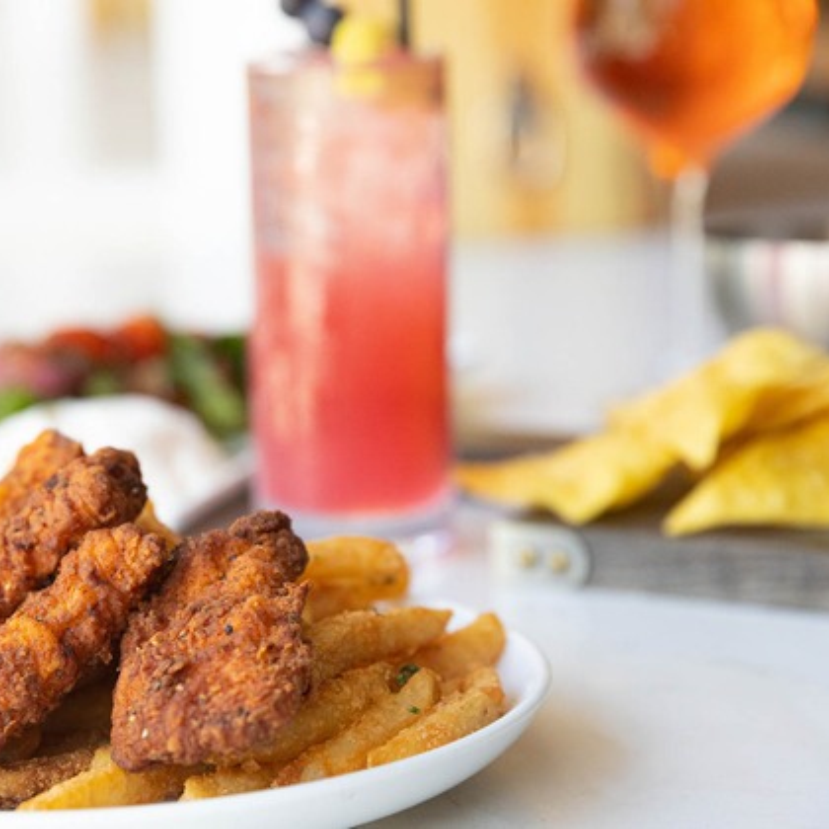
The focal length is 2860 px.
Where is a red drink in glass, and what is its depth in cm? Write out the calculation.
Location: (348, 293)
Endpoints: (344, 68), (356, 526)
Size in pixels = √((356 - 344)² + (526 - 68)²) = 458 px
Actual size ≈ 15.7 cm
Distance = focal length · actual size / size in pixels = 2860 · 15.7 / 458 = 98.0 cm
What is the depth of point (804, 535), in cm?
93.5
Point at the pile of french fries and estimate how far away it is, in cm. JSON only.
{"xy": [334, 723], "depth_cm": 74.3}
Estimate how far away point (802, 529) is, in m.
0.942
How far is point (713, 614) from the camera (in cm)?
92.6
